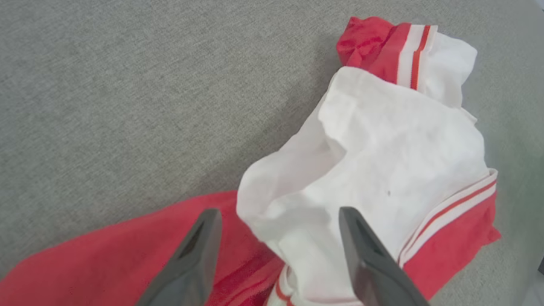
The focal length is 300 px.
**Question:** Camera-to-point (442, 290) range (cm)?
**Answer:** Approx. 21.0 cm

**Question:** What is the Euclidean distance between point (276, 224) and point (442, 290) (cm)?
**Answer:** Approx. 17.0 cm

**Question:** Let me check the distance from point (355, 15) to point (217, 127). Answer in cm.
**Answer:** Approx. 16.1 cm

